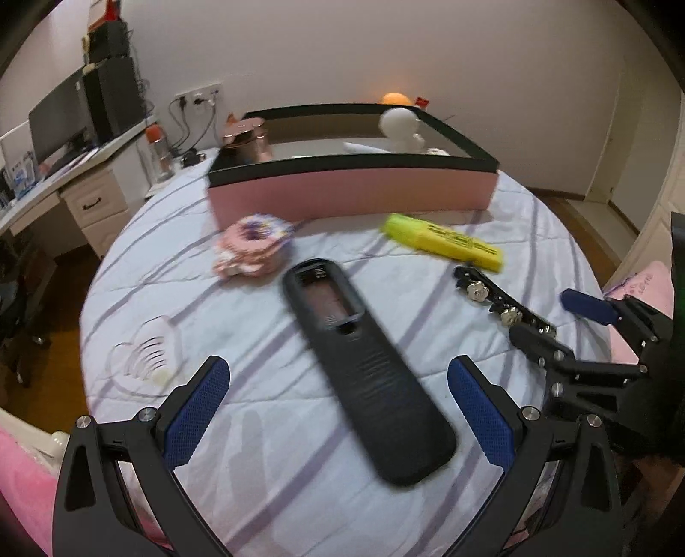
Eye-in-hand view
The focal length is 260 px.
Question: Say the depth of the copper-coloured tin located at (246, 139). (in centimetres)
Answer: 22.2

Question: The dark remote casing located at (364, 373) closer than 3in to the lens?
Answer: no

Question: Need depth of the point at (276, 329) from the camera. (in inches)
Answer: 6.1

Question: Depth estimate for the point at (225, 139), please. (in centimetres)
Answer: 21.6

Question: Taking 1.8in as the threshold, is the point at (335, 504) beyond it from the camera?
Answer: yes

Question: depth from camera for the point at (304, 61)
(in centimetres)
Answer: 91.0

